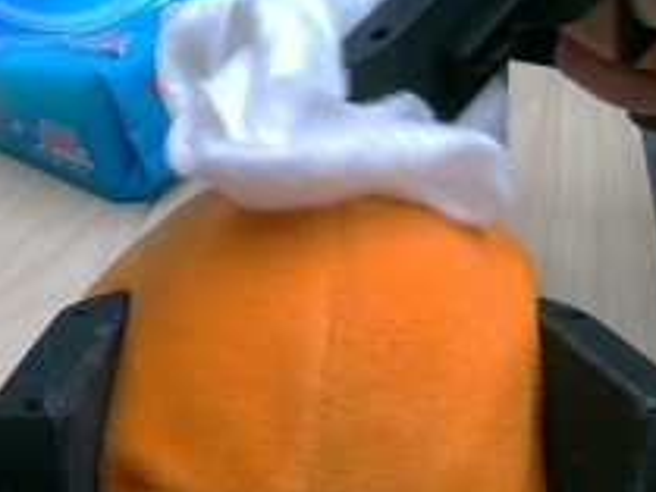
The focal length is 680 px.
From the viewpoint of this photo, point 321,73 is 0.096 m away.
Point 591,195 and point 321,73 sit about 0.275 m from each other.
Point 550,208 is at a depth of 0.330 m.
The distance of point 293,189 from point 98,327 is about 0.032 m.
